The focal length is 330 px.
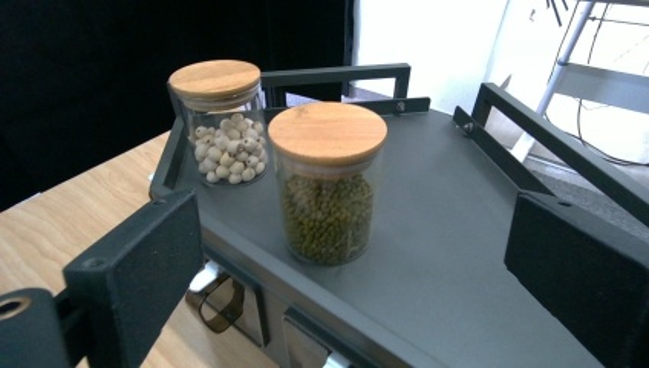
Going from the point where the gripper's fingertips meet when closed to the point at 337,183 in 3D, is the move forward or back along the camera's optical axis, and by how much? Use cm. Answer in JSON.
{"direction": "forward", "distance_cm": 6.4}

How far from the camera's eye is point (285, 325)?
0.203 meters

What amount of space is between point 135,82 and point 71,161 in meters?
0.351

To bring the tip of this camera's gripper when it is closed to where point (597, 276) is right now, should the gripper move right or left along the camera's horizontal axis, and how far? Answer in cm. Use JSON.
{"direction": "right", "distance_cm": 4.8}

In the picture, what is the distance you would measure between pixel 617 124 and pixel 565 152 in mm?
2109

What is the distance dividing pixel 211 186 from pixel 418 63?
1649 mm

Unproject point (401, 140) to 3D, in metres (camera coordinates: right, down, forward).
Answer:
(0.080, -0.044, 0.340)

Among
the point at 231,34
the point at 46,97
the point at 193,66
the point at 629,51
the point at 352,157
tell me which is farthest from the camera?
the point at 629,51

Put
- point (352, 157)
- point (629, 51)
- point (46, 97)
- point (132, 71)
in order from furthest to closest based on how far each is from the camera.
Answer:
point (629, 51), point (132, 71), point (46, 97), point (352, 157)

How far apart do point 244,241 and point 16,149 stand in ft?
3.922

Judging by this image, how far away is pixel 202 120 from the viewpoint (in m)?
0.242

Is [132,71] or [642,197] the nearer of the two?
[642,197]

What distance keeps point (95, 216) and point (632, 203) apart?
538 mm

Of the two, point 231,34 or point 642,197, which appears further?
point 231,34

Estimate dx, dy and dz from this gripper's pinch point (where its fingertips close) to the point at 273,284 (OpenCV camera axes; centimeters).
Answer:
(-3.9, 5.3, 8.5)

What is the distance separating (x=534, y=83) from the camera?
2158 millimetres

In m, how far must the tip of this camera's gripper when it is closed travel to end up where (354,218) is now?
0.087

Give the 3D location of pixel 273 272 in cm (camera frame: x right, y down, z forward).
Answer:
(-2.9, 5.1, 19.0)

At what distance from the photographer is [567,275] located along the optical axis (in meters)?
0.076

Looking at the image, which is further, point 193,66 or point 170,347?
point 170,347

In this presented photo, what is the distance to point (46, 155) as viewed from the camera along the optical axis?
1.067m

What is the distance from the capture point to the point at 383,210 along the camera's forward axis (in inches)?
10.20

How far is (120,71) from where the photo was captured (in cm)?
113.8

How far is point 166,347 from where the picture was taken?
305mm

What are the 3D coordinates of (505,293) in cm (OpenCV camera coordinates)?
(11.1, 6.7, 20.2)

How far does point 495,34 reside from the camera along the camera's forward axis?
1423 millimetres

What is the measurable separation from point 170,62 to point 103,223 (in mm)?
1027
